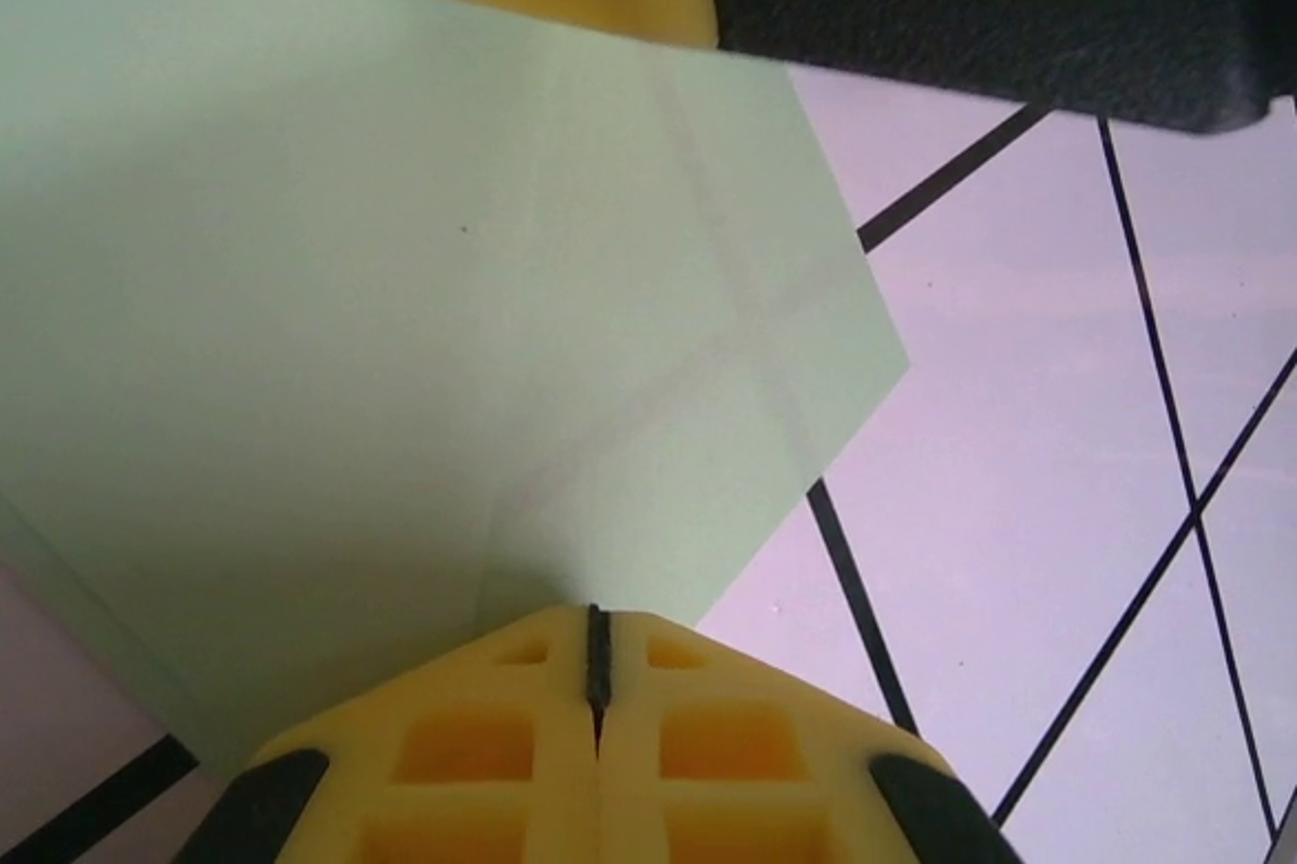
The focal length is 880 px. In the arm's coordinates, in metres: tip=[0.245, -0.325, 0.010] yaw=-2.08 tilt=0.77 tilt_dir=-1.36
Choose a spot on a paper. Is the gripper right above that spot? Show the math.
Paper: at (348, 321)
Going straight down, the gripper lands at: (581, 648)
Offset right in the picture ≈ -0.027 m
Offset up in the picture ≈ 0.035 m
Picture right, in the arm's axes = (cos(yaw), sin(yaw)) = (cos(-2.08), sin(-2.08)) = (-0.487, -0.873)
Picture up, in the arm's axes = (-sin(yaw), cos(yaw)) = (0.873, -0.487)
Move = offset right × picture right + offset up × picture up = -0.027 × (-0.487, -0.873) + 0.035 × (0.873, -0.487) = (0.044, 0.007) m
Target = tip + move = (0.245, -0.325) + (0.044, 0.007) = (0.289, -0.318) m
Length of the move = √(0.044² + 0.007²) = 0.045 m
Lined up (within 0.02 m)? 0.045 ≥ 0.02, so no
